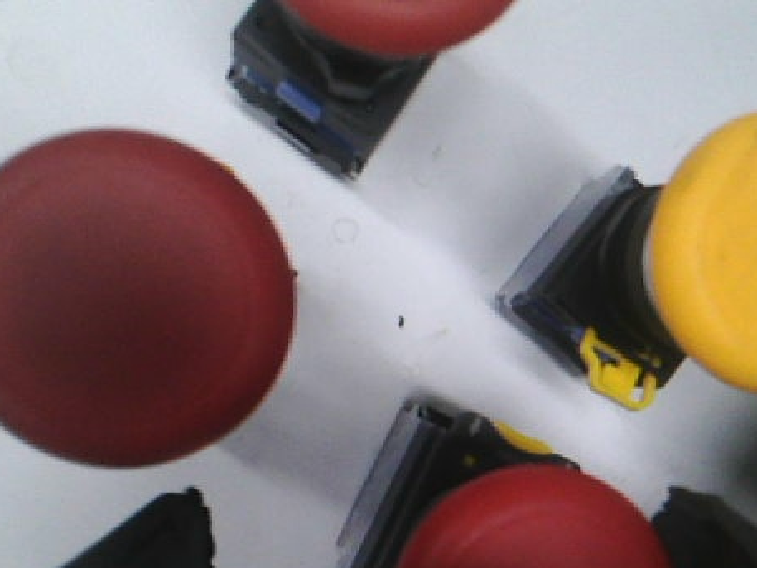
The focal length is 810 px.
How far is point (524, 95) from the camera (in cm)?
17.6
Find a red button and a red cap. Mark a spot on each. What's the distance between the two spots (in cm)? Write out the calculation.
Red button: pixel (405, 28), depth ≈ 9.7 cm
Red cap: pixel (118, 298), depth ≈ 9.1 cm
Offset across the image ≈ 4.6 cm
Depth offset = 9.7 - 9.1 = 0.6 cm
Straight-line distance = √(offset across the image² + depth offset²) = √(4.6² + 0.6²) = 4.6 cm
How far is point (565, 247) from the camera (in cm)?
15.3
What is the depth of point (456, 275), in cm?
17.5
